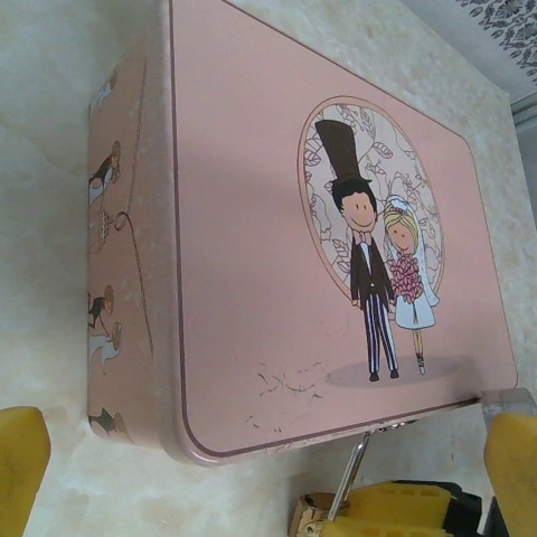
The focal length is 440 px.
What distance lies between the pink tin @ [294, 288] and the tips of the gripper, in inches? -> About 3.2 inches from the pink tin @ [294, 288].
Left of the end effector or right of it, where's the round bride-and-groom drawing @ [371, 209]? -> The round bride-and-groom drawing @ [371, 209]? right.
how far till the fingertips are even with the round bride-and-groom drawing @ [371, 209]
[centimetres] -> Roughly 13.7 centimetres ahead of the tips.
